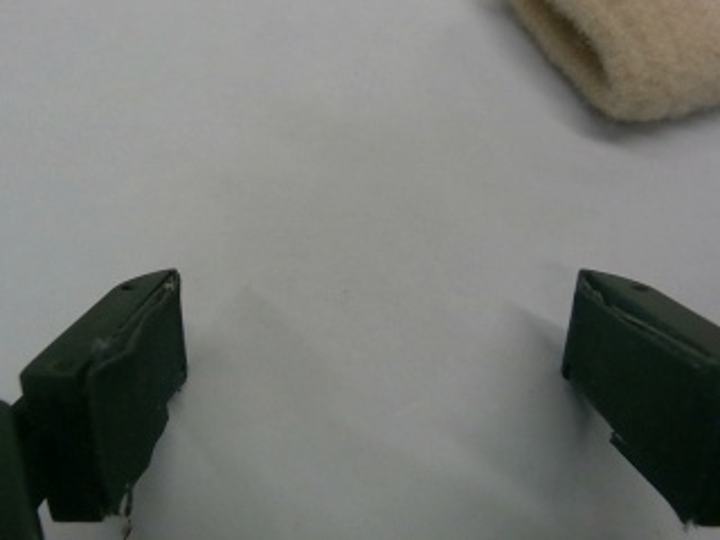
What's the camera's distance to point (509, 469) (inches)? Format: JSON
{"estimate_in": 4.1}
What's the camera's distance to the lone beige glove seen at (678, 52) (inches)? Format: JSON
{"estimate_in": 5.5}
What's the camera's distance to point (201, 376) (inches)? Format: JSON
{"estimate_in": 3.8}
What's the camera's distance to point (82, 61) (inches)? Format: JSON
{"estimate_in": 5.8}
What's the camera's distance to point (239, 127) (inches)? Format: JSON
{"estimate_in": 5.4}
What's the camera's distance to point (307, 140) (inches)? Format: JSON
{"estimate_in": 5.4}
